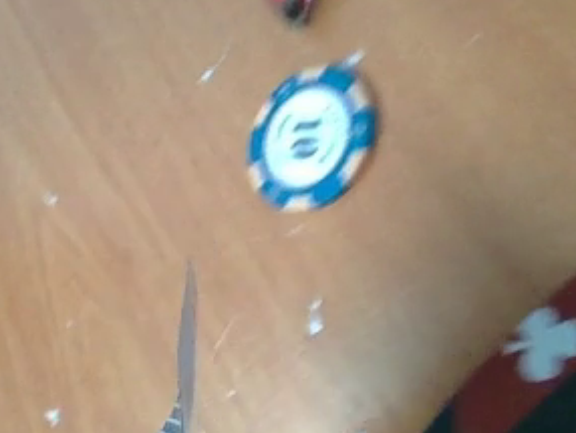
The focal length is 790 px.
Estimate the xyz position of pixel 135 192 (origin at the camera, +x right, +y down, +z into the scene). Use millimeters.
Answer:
(-51, -8, 263)

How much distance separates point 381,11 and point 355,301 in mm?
77

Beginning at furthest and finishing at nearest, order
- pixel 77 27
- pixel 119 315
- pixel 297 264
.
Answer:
1. pixel 77 27
2. pixel 119 315
3. pixel 297 264

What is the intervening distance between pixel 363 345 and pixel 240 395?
0.04 m

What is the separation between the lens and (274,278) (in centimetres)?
21.9

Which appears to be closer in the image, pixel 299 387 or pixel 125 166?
pixel 299 387

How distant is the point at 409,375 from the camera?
0.19 m

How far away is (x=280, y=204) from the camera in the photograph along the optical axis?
0.22 metres

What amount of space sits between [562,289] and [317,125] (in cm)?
7.9

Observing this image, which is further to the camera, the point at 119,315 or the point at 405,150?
the point at 119,315

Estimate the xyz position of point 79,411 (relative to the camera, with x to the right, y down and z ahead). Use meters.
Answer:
(-0.071, 0.066, 0.258)

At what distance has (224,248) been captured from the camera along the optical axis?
0.765 feet

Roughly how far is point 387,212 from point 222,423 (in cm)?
7.5

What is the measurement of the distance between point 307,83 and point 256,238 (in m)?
0.04

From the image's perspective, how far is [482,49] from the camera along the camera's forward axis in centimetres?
19.6

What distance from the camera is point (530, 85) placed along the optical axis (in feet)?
0.61

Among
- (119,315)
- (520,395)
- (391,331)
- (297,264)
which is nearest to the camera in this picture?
(520,395)

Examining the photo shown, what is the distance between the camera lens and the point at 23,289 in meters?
0.29

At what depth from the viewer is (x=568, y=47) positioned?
0.603 ft

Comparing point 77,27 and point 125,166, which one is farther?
point 77,27

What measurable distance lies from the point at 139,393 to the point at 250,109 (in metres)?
0.09

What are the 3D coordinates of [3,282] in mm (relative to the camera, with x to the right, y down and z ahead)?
(-113, 26, 301)

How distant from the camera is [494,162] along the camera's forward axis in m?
0.19
